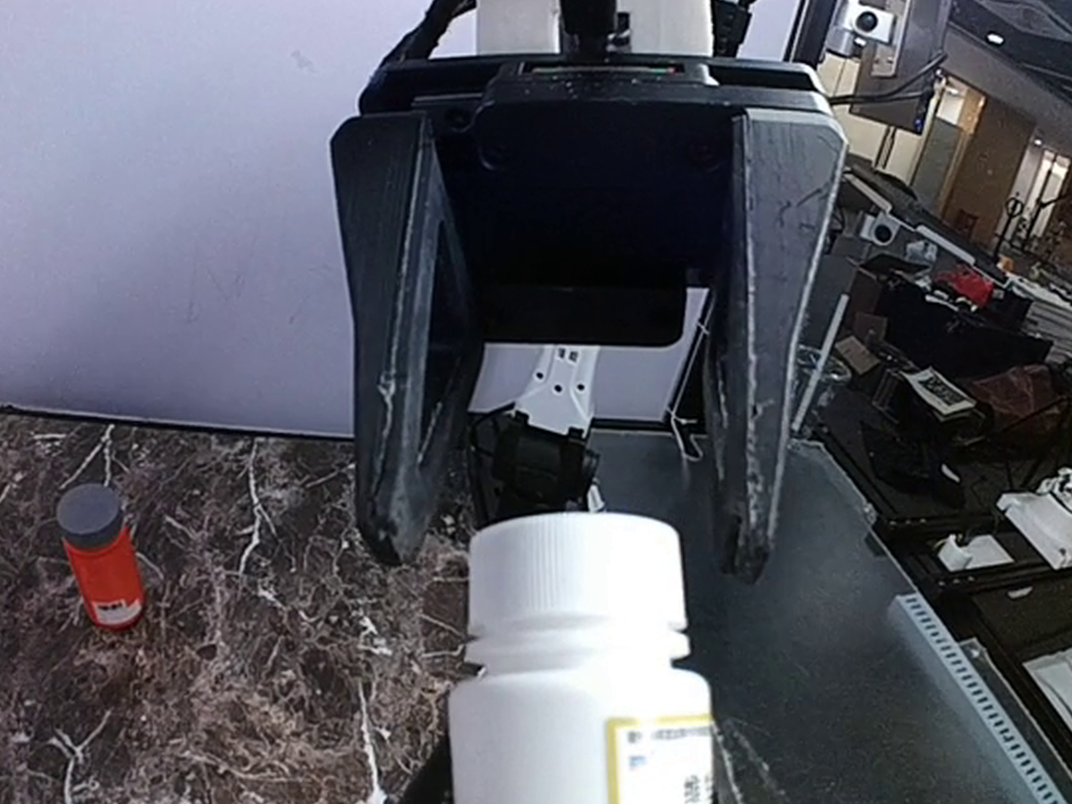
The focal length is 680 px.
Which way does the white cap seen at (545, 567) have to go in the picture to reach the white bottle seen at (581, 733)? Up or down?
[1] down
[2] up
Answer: [1]
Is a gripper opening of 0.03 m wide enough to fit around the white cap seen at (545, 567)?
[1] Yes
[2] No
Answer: [1]
